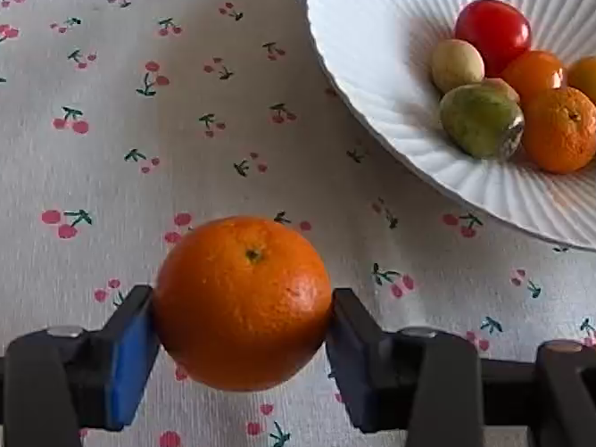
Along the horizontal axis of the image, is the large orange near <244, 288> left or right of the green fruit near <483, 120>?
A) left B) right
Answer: A) left
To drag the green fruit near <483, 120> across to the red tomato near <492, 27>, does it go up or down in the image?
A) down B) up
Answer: B) up
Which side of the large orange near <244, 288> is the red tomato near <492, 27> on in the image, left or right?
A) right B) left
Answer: A) right
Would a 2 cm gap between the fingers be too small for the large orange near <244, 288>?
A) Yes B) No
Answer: A) Yes
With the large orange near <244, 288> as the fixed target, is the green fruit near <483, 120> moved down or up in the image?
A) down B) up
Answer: A) down
